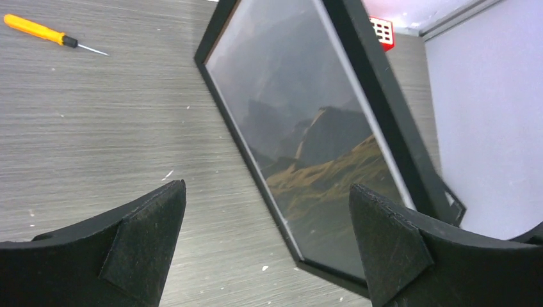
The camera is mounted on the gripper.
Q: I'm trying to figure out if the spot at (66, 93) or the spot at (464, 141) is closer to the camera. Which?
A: spot at (66, 93)
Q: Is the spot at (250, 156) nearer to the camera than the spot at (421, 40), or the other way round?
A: spot at (250, 156)
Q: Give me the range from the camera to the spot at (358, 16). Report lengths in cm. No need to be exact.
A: 22
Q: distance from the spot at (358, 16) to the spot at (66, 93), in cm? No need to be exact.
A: 43
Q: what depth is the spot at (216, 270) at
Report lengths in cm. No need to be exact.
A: 47
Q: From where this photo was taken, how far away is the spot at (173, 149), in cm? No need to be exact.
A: 47
